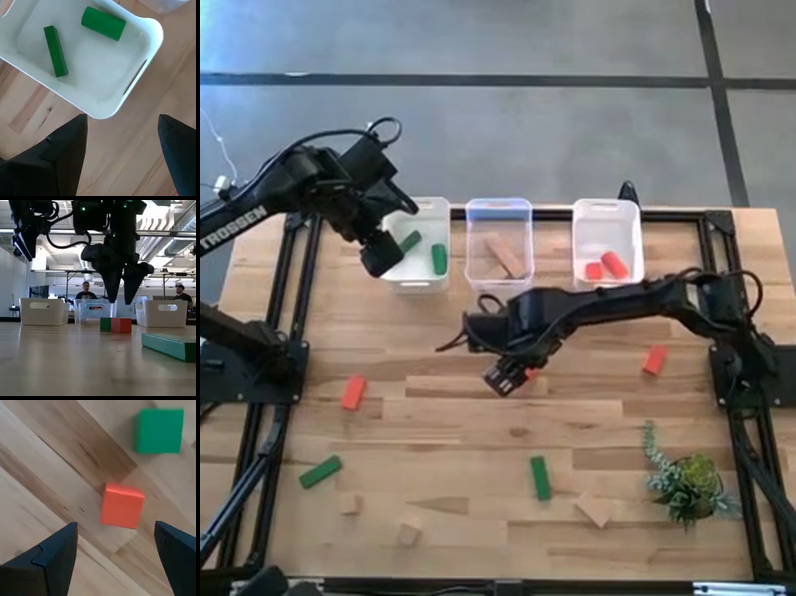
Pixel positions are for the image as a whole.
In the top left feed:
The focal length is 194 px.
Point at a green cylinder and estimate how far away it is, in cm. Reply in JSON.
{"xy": [102, 22], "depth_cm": 27.9}
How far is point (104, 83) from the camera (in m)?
0.31
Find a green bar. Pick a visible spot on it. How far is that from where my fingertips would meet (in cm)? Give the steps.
Where the fingertips would meet: pixel (126, 124), depth ≈ 11.0 cm
Green bar: pixel (55, 52), depth ≈ 28.2 cm
Forward = object depth - fingertip depth = 28.2 - 11.0 = 17.2 cm
Right of the fingertips ≈ -8.7 cm
Down from the fingertips ≈ -7.6 cm
Straight-line distance = √(forward² + right² + down²) = √(17.2² + (-8.7)² + (-7.6)²) = 20.7 cm
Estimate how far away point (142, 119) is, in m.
0.32
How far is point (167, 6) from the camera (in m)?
0.27
